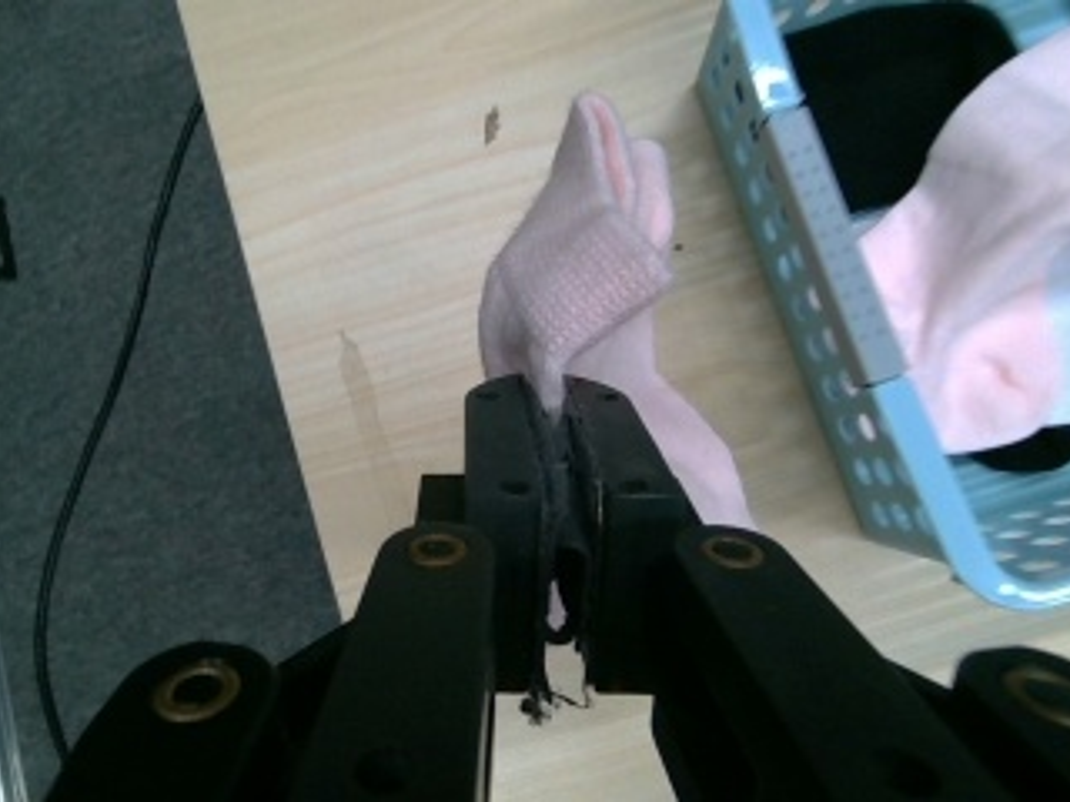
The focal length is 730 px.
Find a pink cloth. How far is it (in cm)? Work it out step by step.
Pixel: (1054, 162)
Endpoints: (1024, 55), (1024, 436)
Apparent size = 436 − 55 = 381 px
Physical size ≈ 13.1 cm
Depth = focal length × physical size ÷ apparent size = 730 × 13.1 ÷ 381 = 25.1 cm
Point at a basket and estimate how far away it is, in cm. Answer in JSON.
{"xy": [1048, 539], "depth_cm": 21.3}
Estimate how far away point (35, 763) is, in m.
0.907
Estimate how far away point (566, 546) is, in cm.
8.7
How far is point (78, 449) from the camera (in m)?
0.944
